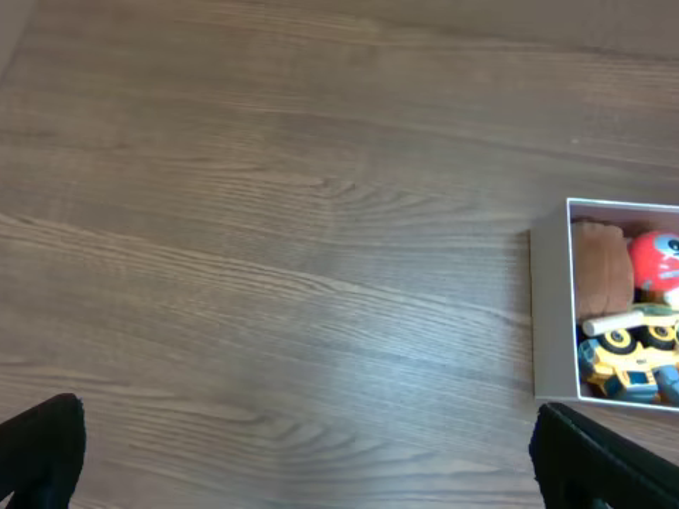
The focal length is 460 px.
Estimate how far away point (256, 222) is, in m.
0.556
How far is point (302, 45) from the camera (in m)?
0.628
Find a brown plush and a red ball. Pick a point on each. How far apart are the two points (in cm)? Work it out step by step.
Brown plush: pixel (603, 269), depth: about 44.1 cm
Red ball: pixel (664, 255), depth: about 43.0 cm
Difference across the image: about 5.3 cm
Depth difference = 44.1 - 43.0 = 1.1 cm
Total distance = sqrt(difference across the image^2 + depth difference^2) = sqrt(5.3^2 + 1.1^2) = 5.4 cm
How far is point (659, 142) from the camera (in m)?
0.568
